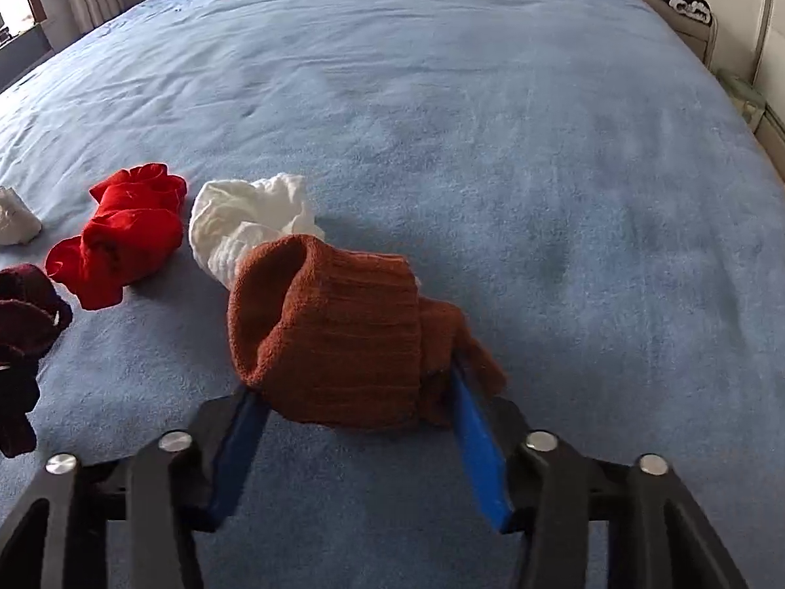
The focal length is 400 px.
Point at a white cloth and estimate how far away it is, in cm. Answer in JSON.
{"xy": [237, 216], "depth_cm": 14.5}
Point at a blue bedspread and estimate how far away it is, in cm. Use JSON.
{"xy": [485, 112], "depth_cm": 24.2}
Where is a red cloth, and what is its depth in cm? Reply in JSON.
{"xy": [132, 233], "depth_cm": 15.4}
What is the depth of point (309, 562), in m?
0.095
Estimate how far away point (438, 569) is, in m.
0.089
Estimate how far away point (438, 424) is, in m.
0.120
